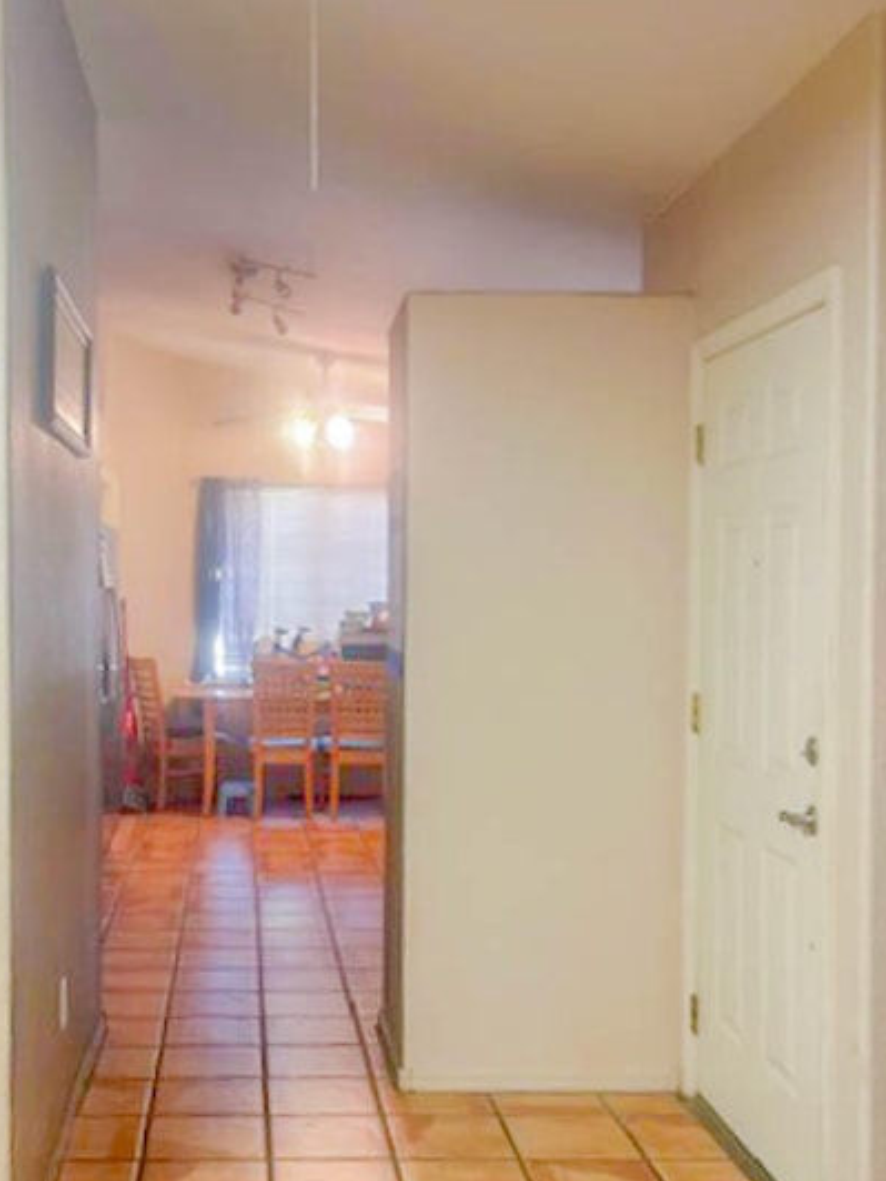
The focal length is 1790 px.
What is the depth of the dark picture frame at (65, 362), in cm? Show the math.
Edges: (65, 284), (65, 446)
Actual size ≈ 34.9 cm
Size in pixels = 446 − 284 = 162 px
Distance = focal length × actual size ÷ size in pixels = 1790 × 34.9 ÷ 162 = 385.6 cm
